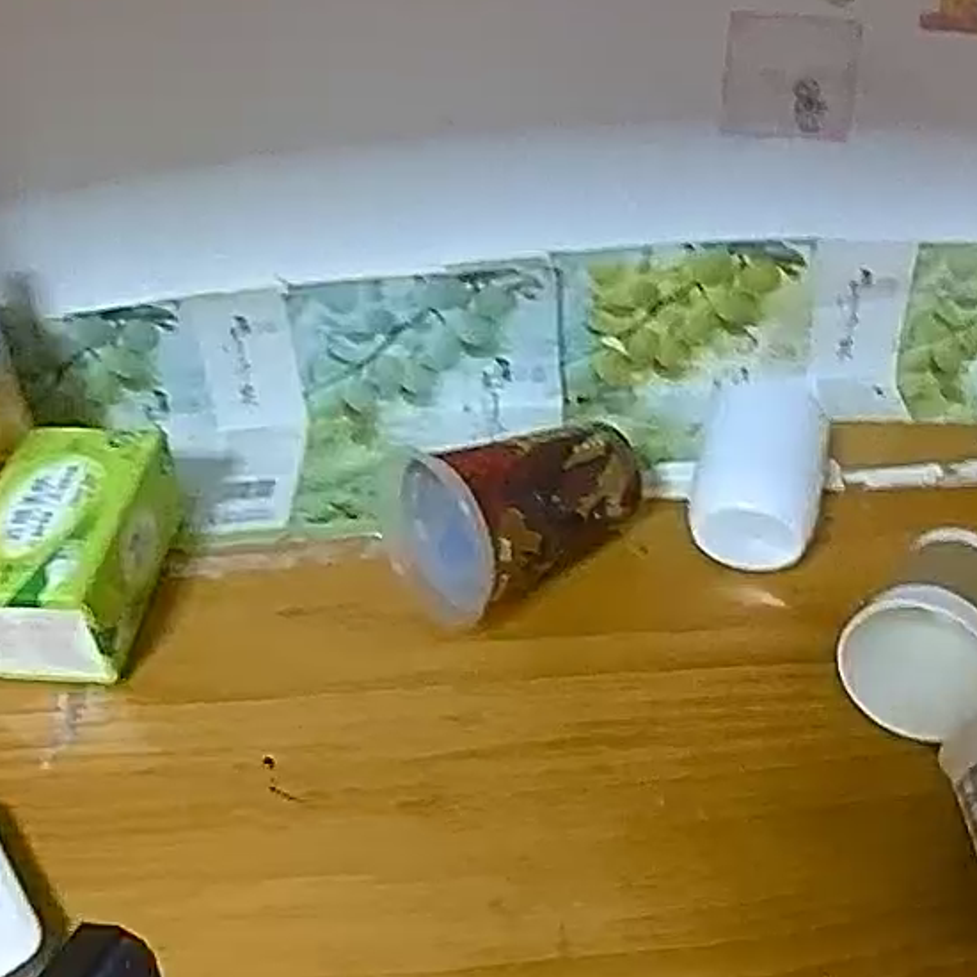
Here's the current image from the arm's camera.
Prompt: Could the gripper sweep through the whole right half of the photo and hit the plain white cup at (764, 439)?
Response: Yes.

Prompt: To centre the green tissue box at (45, 592), which direction would be counterproductive to pan, right or left?
Response: Right.

